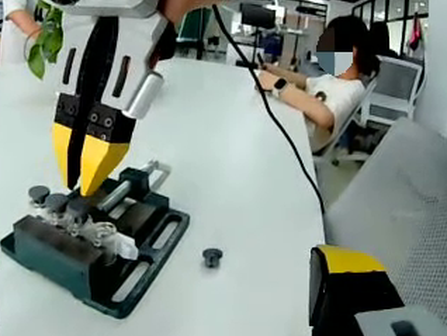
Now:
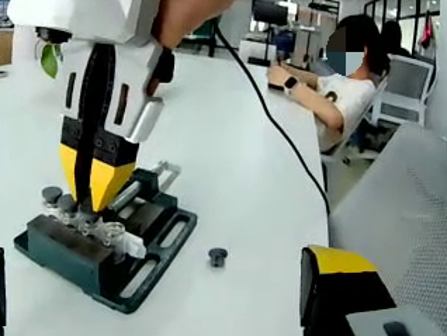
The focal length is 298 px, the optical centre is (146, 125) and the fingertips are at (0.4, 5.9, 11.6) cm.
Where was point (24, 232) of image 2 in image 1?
[10, 234]
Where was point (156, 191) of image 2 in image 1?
[147, 191]
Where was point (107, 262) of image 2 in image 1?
[98, 264]
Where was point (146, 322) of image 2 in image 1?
[140, 327]
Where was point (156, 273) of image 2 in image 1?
[149, 275]
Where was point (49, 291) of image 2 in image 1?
[38, 295]
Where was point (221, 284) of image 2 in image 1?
[216, 285]
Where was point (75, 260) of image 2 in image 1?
[64, 263]
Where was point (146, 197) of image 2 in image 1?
[137, 197]
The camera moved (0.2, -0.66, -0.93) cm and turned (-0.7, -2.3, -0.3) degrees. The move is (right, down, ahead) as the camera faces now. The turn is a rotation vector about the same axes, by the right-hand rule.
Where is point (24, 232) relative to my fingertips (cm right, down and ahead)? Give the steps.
In image 1: (10, 234)
Lens distortion: too large to triangulate
Depth by eye ≈ 27.9 cm
Right of the camera ≈ -12.7 cm
Down from the camera ≈ 11.3 cm
From the fingertips = (right, down, depth) − fingertips = (-12.7, 11.3, 27.9) − (0.4, 5.9, 11.6) = (-13.1, 5.4, 16.3) cm
Between the fingers? no
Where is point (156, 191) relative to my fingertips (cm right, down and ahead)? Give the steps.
In image 1: (147, 191)
Lens distortion: small
Without the rotation = (147, 191) rotated by (0.7, 2.3, 0.3) degrees = (159, 187)
Shift in y = 187 − 191 = -4 px, too small to triangulate
Depth by eye ≈ 33.9 cm
Right of the camera ≈ 1.2 cm
Down from the camera ≈ 7.7 cm
From the fingertips = (right, down, depth) − fingertips = (1.2, 7.7, 33.9) − (0.4, 5.9, 11.6) = (0.8, 1.8, 22.3) cm
Between the fingers? no
